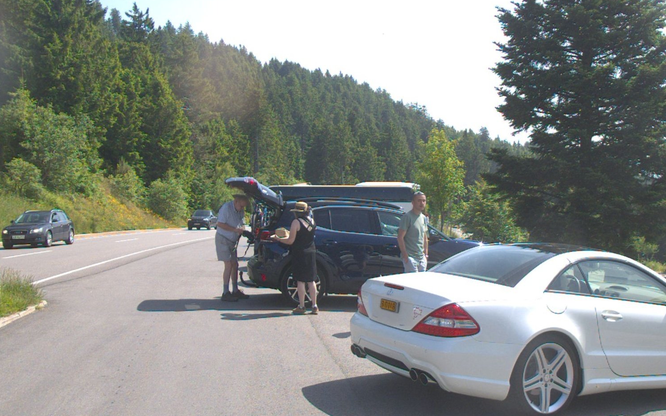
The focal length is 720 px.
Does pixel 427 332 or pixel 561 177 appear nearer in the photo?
pixel 427 332

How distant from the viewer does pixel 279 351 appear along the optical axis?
7.78m

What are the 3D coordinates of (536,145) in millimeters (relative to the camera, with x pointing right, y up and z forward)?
(5582, 1646, 19691)

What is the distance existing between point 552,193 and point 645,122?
328 cm

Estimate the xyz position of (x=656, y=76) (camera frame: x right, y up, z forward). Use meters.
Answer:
(8.18, 3.17, 18.17)

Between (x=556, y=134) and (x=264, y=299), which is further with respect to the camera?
(x=556, y=134)

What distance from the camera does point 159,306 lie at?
11023 millimetres

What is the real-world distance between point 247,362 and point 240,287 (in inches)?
202

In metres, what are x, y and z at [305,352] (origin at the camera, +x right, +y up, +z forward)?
(-0.30, -1.49, 7.74)

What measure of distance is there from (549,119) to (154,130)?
6517 centimetres

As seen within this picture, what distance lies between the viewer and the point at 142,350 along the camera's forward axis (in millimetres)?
7844

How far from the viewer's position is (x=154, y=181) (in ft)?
263

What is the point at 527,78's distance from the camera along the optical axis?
21.4 m

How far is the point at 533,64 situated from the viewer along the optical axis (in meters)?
21.3

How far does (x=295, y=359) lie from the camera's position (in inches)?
293

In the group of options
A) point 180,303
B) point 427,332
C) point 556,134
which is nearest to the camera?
point 427,332

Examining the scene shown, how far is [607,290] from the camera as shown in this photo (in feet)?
23.6

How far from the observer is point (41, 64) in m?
58.9

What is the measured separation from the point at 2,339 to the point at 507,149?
1714 centimetres

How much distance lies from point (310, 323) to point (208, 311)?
188 cm

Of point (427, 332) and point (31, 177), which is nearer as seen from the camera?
point (427, 332)

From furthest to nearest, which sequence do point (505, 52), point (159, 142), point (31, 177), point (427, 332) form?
point (159, 142) → point (31, 177) → point (505, 52) → point (427, 332)

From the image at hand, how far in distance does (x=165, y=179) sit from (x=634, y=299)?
73.8 meters
